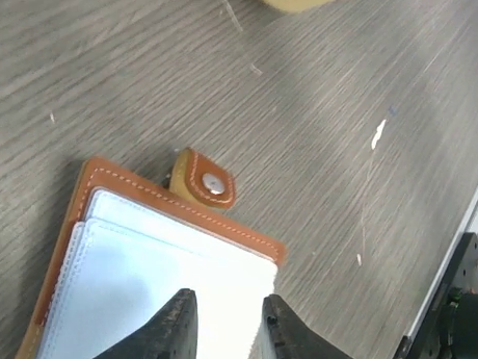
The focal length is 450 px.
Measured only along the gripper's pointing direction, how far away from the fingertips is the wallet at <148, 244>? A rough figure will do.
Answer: 0.02 metres ahead.
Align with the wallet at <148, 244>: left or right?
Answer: Left, judging by the image.
